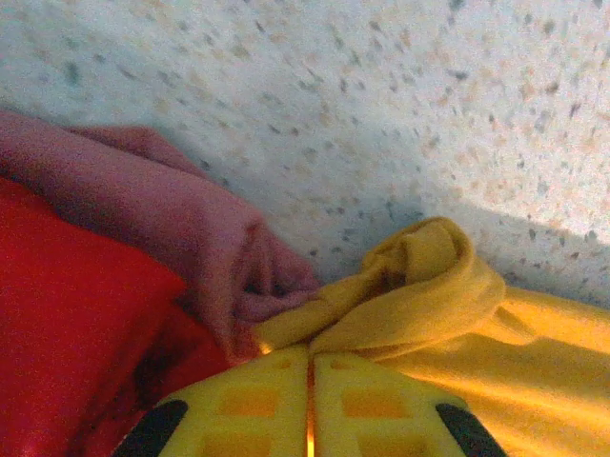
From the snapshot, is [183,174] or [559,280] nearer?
[183,174]

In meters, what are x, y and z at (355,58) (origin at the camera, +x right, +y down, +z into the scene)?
(0.012, -0.042, 0.091)

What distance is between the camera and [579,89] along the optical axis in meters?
0.09

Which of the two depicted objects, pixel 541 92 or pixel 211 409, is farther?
pixel 541 92

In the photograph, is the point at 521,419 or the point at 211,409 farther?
the point at 521,419

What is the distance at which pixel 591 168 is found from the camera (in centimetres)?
9.8

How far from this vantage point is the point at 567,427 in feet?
0.34

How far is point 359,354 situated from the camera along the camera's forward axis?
87 mm

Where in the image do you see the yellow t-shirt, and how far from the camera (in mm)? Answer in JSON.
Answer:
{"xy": [419, 286], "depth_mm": 89}

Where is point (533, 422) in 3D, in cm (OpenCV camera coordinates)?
(6.4, 5.4, 10.2)

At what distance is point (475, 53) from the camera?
0.297 ft

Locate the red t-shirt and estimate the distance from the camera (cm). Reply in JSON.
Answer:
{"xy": [86, 324], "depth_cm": 5.9}

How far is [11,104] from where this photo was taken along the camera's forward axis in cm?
9.2

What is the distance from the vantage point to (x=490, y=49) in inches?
3.55

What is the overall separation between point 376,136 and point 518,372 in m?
0.07

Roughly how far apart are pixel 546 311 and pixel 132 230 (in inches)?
4.15

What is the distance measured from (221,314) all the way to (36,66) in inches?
3.03

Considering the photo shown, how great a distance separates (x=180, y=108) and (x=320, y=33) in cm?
3.9

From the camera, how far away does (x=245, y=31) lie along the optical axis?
0.09 meters
